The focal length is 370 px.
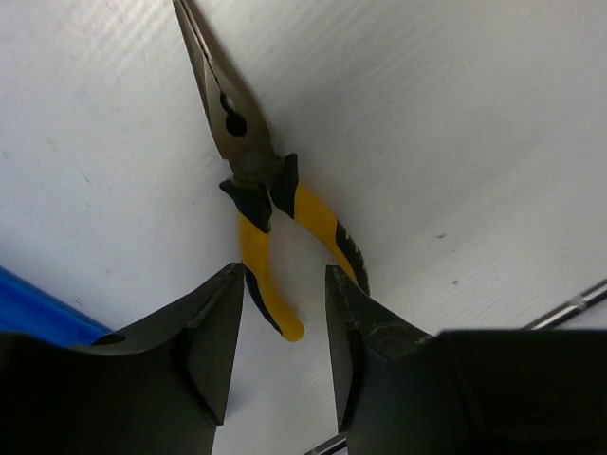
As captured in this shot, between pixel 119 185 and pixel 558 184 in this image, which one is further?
pixel 558 184

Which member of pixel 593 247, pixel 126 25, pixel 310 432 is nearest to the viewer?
pixel 126 25

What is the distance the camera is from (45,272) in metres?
0.18

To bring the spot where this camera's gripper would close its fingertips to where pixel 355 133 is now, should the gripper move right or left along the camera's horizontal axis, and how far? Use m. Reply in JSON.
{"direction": "right", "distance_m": 0.030}

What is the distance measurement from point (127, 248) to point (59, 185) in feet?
0.13

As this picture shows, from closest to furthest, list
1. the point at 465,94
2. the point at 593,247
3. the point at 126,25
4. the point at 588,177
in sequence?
1. the point at 126,25
2. the point at 465,94
3. the point at 588,177
4. the point at 593,247

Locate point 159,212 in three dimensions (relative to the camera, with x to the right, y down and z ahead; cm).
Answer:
(-6.1, -0.8, 16.7)

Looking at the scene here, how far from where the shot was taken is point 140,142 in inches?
5.92

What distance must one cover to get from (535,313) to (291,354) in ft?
0.51

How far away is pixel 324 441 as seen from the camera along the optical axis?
0.912 ft

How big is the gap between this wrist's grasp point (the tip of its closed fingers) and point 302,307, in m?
0.06

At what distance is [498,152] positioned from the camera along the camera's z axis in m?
0.17

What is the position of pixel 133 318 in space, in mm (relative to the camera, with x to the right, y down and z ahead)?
(-87, 47, 197)

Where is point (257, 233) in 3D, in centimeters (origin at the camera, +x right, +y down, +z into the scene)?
(-1.7, 0.1, 16.4)

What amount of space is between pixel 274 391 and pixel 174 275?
0.361ft

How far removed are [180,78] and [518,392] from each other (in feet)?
0.47

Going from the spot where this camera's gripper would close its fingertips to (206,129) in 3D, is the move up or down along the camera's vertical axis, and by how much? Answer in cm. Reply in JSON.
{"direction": "up", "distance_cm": 5.8}

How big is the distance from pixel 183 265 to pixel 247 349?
0.07 meters

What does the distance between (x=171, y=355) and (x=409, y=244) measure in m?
0.15

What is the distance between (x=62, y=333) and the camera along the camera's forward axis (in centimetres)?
17.8

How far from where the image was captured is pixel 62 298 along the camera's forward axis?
18.5cm

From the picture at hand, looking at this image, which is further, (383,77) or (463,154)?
(463,154)

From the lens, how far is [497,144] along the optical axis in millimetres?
168

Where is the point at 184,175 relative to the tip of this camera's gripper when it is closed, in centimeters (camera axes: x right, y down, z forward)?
(-4.3, -4.0, 1.0)

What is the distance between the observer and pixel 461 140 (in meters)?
0.17

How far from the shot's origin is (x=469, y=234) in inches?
7.59

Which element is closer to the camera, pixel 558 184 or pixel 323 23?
pixel 323 23
